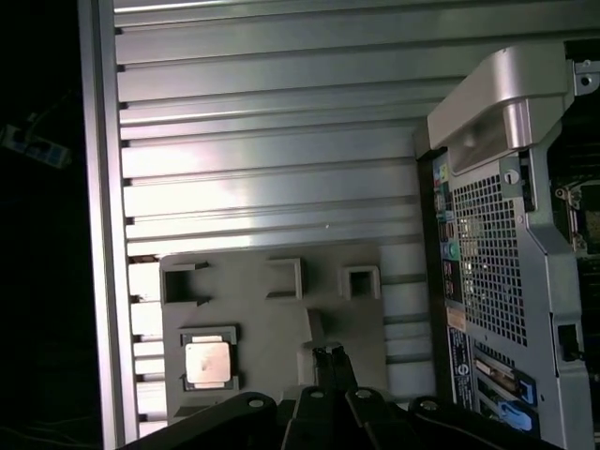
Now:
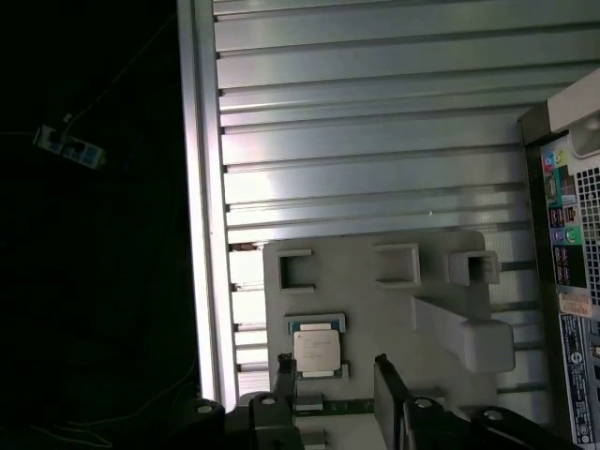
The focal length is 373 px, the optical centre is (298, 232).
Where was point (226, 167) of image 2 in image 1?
[128, 180]
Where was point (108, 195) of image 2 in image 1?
[74, 195]
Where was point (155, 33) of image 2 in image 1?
hidden
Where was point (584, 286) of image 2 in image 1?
[461, 301]
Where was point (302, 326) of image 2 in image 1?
[194, 339]
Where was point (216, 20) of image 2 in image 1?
[118, 32]
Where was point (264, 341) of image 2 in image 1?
[162, 352]
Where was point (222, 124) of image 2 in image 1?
[123, 137]
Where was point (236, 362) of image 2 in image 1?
[135, 372]
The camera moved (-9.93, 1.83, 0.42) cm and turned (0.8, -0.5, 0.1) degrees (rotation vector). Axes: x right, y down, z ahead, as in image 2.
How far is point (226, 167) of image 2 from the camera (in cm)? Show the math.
Match in image 1: (128, 180)
Lens distortion: small
Corrected for the turn = (128, 180) rotated by (-0.8, 0.5, -0.1) degrees = (132, 186)
Parallax in x = 132 - 226 = -94 px
Pixels from centre = 132 - 298 = -166 px
Depth = (focal length * move right - pixels from centre * move ahead) / parallax = (373 * (-9.93) - (-166) * 0.42) / (-94) = (-3703.89 - (-69.72)) / (-94) = -3634.17 / (-94) = 38.7 cm
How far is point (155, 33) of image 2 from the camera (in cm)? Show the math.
Match in image 1: hidden, so can't triangulate
Depth: about 121.1 cm
